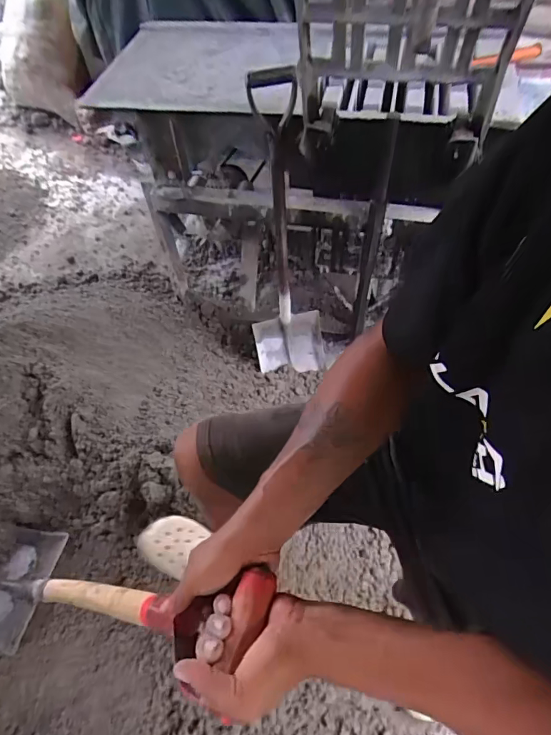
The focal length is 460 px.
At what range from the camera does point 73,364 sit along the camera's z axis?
1172mm

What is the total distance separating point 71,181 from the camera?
234.4cm

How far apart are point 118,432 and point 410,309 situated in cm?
92.1

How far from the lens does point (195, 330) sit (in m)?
1.647

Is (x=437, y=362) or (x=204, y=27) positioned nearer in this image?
(x=437, y=362)

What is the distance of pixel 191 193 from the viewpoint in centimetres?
131.3

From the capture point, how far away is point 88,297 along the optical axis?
1.667 m

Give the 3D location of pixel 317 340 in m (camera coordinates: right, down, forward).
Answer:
(0.146, -0.096, 1.606)

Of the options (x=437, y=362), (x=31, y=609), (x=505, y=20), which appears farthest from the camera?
(x=31, y=609)

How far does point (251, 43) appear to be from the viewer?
1.325 metres

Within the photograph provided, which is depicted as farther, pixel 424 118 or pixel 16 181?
pixel 16 181

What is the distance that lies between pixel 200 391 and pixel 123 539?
19.00 inches

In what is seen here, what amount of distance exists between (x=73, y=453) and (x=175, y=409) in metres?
0.285

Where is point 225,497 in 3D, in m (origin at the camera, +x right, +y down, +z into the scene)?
(-0.064, 0.168, 0.590)

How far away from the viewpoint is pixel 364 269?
144.8 centimetres

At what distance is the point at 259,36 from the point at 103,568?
147.4 cm

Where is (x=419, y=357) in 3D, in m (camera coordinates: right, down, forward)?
(0.103, -0.007, 0.329)

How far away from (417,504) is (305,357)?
1186mm

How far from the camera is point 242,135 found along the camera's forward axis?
116.9cm

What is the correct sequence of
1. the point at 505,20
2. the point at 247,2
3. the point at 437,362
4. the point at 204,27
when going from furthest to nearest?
the point at 247,2
the point at 204,27
the point at 505,20
the point at 437,362

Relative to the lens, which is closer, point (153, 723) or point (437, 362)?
point (437, 362)

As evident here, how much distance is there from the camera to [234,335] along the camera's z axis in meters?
1.710

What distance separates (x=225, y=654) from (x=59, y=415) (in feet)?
2.803
